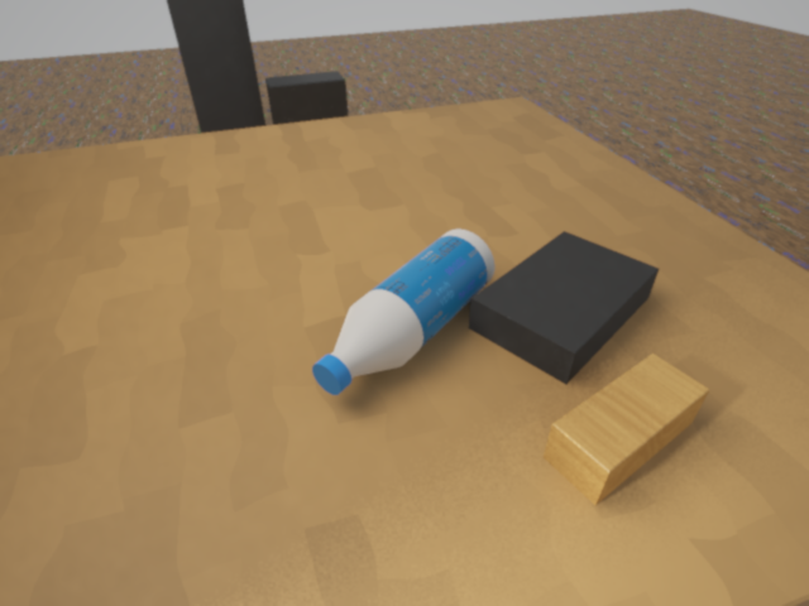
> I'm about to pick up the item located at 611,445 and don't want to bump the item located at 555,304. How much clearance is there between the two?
37 millimetres
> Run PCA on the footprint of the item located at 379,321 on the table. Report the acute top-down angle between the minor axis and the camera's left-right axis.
37 degrees
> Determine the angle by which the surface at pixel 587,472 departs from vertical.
0 degrees
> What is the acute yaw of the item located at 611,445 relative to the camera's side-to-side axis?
36 degrees
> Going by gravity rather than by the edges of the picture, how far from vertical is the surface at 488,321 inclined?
0 degrees
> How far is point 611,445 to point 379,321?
189 millimetres
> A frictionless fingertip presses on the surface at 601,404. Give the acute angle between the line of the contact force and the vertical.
0 degrees
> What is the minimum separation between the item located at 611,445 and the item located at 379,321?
126 millimetres
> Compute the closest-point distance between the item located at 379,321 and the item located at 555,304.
7 millimetres
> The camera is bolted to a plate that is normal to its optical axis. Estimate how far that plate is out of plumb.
39 degrees
